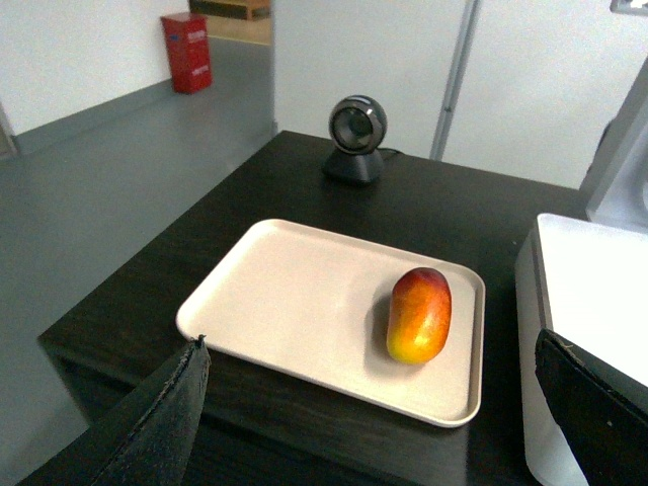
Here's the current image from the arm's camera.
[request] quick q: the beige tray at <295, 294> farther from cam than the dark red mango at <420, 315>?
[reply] Yes.
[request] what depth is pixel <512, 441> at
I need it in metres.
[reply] 0.34 metres.
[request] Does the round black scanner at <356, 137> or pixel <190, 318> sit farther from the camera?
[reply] The round black scanner at <356, 137>.
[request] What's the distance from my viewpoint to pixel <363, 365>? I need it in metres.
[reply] 0.39 metres.
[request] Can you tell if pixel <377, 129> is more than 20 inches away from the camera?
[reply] Yes.
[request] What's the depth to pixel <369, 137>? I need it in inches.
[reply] 25 inches.
